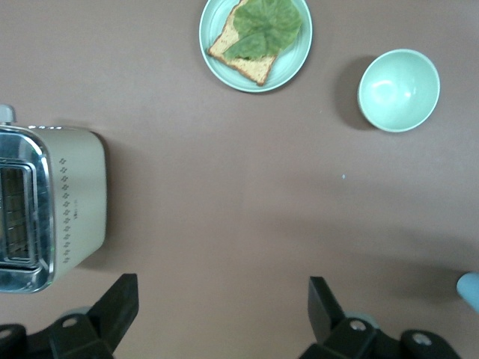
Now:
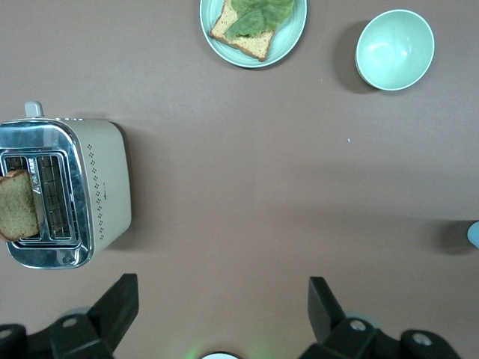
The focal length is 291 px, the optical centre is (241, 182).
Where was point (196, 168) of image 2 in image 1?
[180, 190]
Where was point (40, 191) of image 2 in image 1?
[0, 205]
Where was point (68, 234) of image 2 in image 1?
[28, 255]
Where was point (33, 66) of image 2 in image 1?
[13, 64]
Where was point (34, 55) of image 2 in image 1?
[16, 53]
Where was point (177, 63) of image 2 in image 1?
[170, 78]
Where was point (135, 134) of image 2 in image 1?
[117, 147]
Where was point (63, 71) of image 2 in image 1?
[46, 73]
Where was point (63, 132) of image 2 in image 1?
[32, 144]
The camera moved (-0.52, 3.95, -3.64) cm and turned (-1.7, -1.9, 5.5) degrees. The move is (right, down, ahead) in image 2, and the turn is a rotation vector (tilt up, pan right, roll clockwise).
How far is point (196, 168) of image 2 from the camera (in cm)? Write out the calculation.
In image 1: (180, 190)
Lens distortion: small
Without the rotation = (180, 190) rotated by (1.7, 1.9, -5.5) degrees = (191, 187)
Shift in y = 187 - 168 = 19 px
Pixels from centre = 187 - 182 = 5 px
Depth = (focal length * move down - pixels from centre * move ahead) / shift = (291 * 3.95 - 5 * (-3.64)) / 19 = (1149.45 - (-18.2)) / 19 = 1167.65 / 19 = 61.5 cm
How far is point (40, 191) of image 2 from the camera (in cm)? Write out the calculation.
In image 1: (0, 205)
Lens distortion: small
Without the rotation = (0, 205) rotated by (1.7, 1.9, -5.5) degrees = (19, 218)
Shift in y = 218 - 191 = 27 px
Pixels from centre = 218 - 182 = 36 px
Depth = (focal length * move down - pixels from centre * move ahead) / shift = (291 * 3.95 - 36 * (-3.64)) / 27 = (1149.45 - (-131.04)) / 27 = 1280.49 / 27 = 47.4 cm
